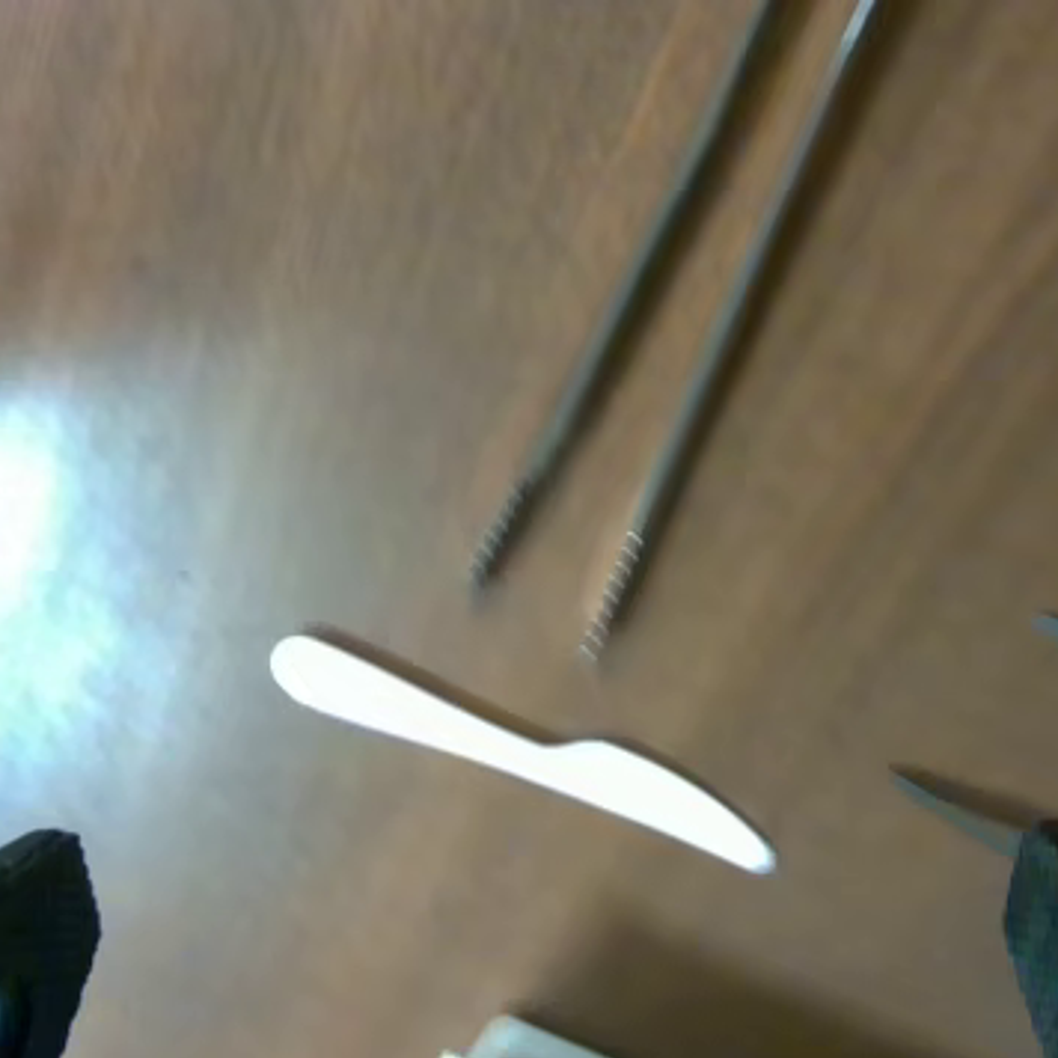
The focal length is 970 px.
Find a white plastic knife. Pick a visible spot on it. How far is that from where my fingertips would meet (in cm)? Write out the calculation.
Where the fingertips would meet: at (549, 879), depth ≈ 9.5 cm
White plastic knife: at (328, 679), depth ≈ 31.6 cm
Ahead = object depth - fingertip depth = 31.6 - 9.5 = 22.1 cm
Right of the fingertips ≈ -7.5 cm
Down from the fingertips ≈ 1.2 cm
Straight-line distance = sqrt(ahead^2 + right^2 + down^2) = sqrt(22.1^2 + (-7.5)^2 + 1.2^2) = 23.4 cm
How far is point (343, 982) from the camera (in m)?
0.37
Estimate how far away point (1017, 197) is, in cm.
24.1
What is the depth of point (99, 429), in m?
0.29
